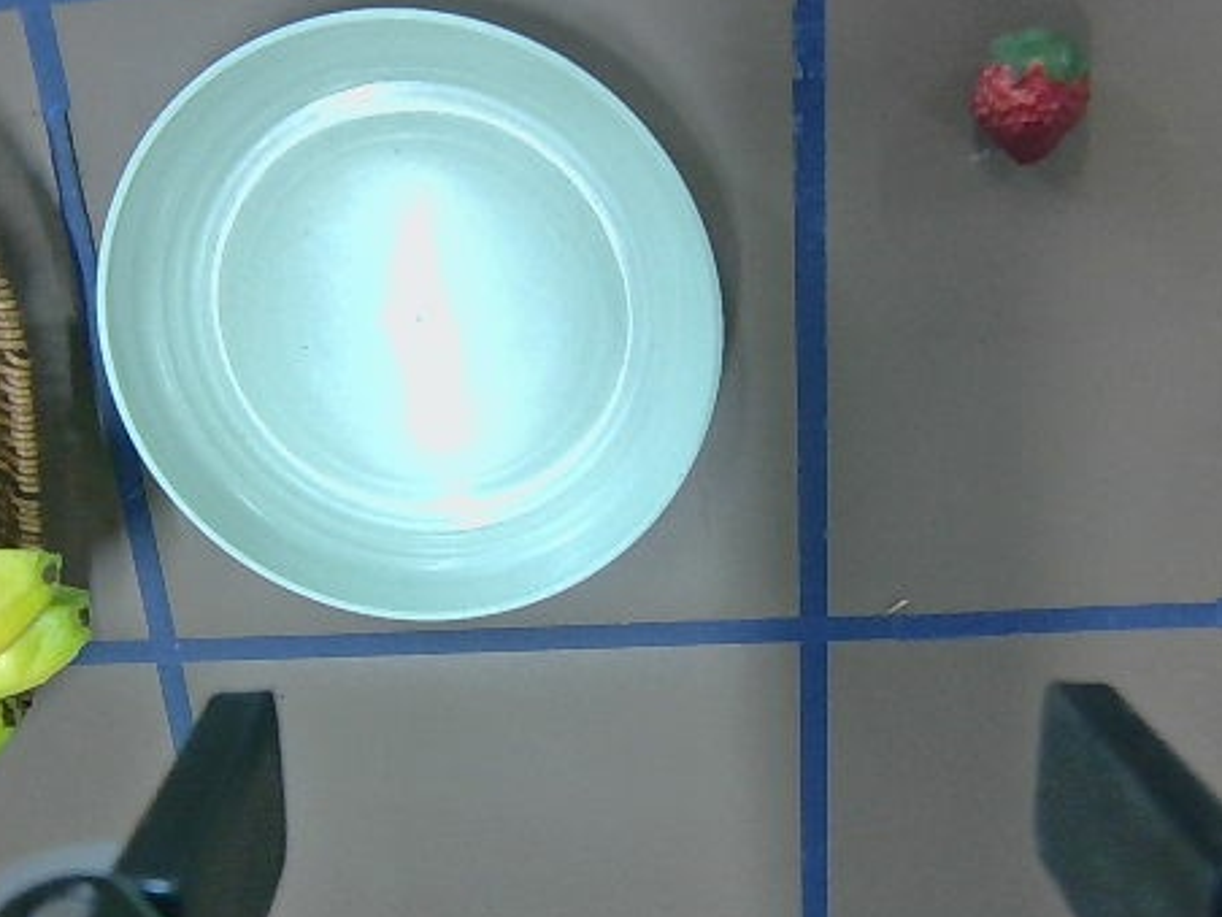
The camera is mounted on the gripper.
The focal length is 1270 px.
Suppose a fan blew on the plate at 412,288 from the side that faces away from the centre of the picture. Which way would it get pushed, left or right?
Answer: right
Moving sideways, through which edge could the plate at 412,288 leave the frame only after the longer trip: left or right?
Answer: right
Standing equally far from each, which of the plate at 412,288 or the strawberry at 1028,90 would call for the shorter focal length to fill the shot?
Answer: the plate
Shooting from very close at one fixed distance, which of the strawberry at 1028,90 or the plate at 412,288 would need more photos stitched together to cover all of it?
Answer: the plate
